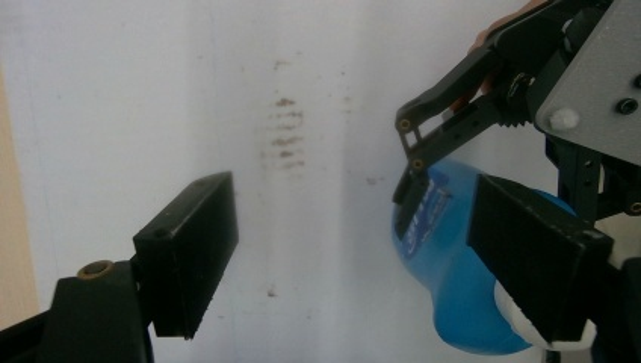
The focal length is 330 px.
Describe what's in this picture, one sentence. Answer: Black gripper fingers in the foreground and another black mechanical gripper at a blue item with a blue label, all over a white surface with brownish smudges.
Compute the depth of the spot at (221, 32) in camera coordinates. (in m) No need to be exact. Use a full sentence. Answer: The spot at (221, 32) has a depth from the camera of 0.28 m.
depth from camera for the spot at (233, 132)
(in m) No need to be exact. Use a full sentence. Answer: From the look of it, the spot at (233, 132) is 0.30 m from the camera.
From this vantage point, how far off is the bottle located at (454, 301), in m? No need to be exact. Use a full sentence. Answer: The camera is separated from the bottle located at (454, 301) by 0.15 m.
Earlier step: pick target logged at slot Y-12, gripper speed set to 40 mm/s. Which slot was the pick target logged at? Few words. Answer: Slot Y-12
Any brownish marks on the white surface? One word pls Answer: Yes
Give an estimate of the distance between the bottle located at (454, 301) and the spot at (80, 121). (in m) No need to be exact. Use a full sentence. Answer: The bottle located at (454, 301) and the spot at (80, 121) sit about 0.34 m from each other.
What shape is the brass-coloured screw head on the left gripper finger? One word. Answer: Round
